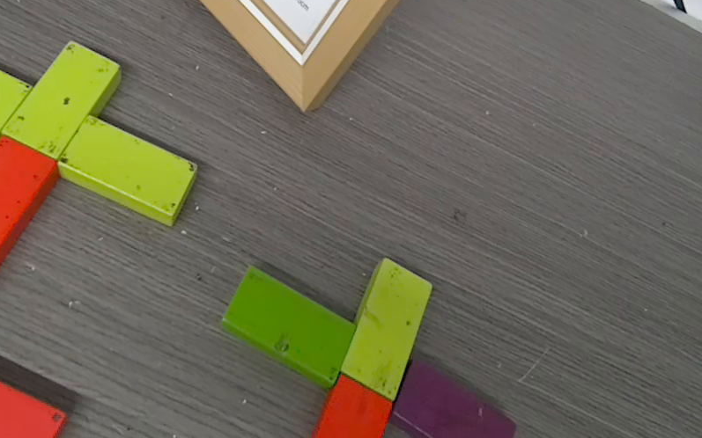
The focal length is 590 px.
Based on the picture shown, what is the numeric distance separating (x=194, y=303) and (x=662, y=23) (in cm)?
41.2

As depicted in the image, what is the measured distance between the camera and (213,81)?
0.34 metres

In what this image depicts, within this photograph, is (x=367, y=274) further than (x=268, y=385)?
Yes

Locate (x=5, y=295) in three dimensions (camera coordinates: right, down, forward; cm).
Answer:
(-15.7, 3.1, 26.8)

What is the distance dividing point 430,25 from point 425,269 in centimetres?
16.3

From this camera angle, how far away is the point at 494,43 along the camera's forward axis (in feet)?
1.33

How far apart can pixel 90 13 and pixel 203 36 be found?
6.5 cm

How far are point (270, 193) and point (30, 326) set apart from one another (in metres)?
0.13

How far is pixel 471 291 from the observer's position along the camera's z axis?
0.33m

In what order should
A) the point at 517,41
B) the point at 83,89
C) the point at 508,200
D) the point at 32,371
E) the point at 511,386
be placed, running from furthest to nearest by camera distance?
the point at 517,41 > the point at 508,200 > the point at 511,386 > the point at 83,89 > the point at 32,371

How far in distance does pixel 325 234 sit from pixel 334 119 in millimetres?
69

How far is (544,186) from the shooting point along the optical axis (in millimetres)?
374

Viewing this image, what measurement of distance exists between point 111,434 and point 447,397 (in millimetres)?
153

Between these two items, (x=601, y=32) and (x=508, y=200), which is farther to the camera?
(x=601, y=32)

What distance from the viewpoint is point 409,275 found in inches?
12.20

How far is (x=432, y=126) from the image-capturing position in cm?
36.5

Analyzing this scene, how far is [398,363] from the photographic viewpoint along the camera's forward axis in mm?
292

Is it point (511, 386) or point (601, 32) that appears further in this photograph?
point (601, 32)

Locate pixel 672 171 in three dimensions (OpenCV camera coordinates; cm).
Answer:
(22.0, -3.3, 41.0)

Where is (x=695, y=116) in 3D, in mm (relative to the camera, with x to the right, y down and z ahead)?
(253, -72, 437)

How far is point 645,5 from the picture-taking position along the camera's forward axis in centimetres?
46.7

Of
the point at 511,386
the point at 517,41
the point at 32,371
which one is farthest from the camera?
the point at 517,41

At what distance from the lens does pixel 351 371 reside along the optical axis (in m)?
0.28
